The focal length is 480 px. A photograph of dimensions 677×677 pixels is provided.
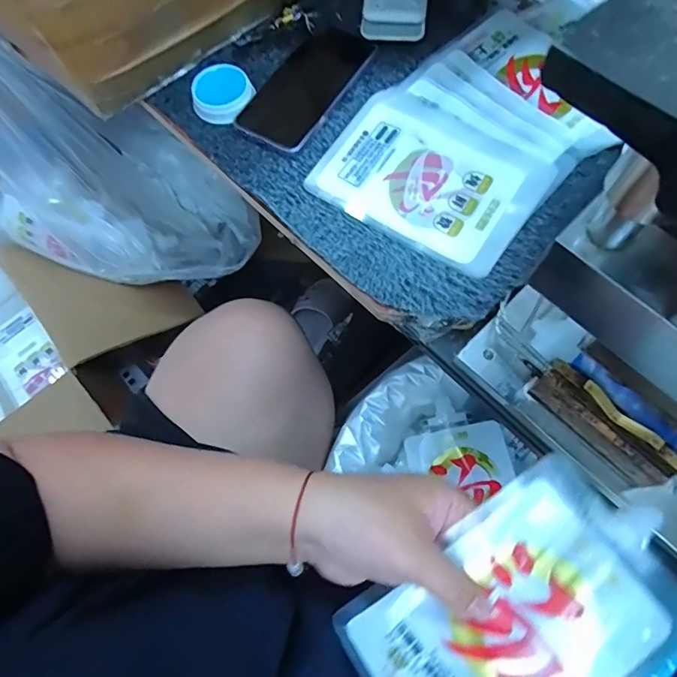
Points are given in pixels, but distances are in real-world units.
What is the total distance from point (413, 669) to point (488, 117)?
0.46 metres

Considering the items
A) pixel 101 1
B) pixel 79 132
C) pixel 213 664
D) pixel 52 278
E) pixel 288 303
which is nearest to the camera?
pixel 213 664

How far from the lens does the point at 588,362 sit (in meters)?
0.34

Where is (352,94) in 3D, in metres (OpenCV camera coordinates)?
(0.014, -0.245, 0.482)

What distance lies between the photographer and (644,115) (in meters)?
0.13

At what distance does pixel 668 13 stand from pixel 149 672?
1.169 feet

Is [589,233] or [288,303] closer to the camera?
[589,233]

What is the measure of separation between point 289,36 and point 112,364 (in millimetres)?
512

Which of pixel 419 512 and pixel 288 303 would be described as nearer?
pixel 419 512

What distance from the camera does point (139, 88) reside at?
0.48m

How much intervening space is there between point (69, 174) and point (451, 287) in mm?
514

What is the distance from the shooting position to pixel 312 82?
23.93 inches

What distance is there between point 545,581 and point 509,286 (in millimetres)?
222

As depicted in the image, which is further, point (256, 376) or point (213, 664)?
point (256, 376)

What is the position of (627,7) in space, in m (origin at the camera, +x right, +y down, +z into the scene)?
(0.084, -0.096, 0.139)

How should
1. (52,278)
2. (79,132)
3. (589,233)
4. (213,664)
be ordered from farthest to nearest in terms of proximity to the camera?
(52,278)
(79,132)
(213,664)
(589,233)

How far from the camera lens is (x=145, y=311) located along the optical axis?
2.797 feet

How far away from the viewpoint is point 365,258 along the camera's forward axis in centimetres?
42.4

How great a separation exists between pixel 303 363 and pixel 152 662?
29.4cm

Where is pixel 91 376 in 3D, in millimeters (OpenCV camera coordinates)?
(-366, 56, 710)

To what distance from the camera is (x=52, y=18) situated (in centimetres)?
39.3

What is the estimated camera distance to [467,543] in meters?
0.30

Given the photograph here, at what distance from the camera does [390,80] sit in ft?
1.62
